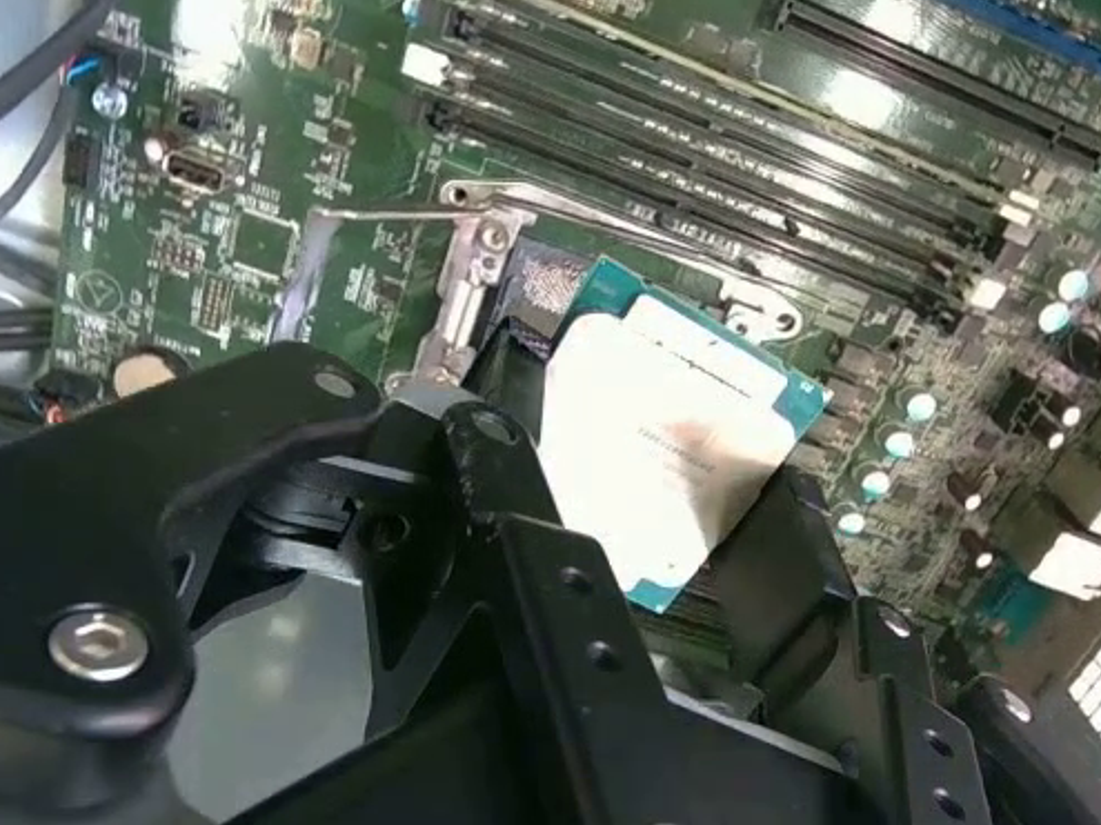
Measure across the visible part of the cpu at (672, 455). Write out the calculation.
True size ≈ 4.2 cm
Edges: (544, 364), (747, 508)
Size in the image = sqrt((747 - 544)^2 + (508 - 364)^2) = 249 px
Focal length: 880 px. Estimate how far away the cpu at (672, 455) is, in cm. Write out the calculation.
Distance from the camera = focal length * true size / size in the image = 880 * 4.2 / 249 = 14.8 cm
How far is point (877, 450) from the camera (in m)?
0.26
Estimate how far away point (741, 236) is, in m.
0.23
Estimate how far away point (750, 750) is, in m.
0.09
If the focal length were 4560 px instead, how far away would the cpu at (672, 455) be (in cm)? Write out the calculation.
Distance from the camera = focal length * true size / size in the image = 4560 * 4.2 / 249 = 76.9 cm
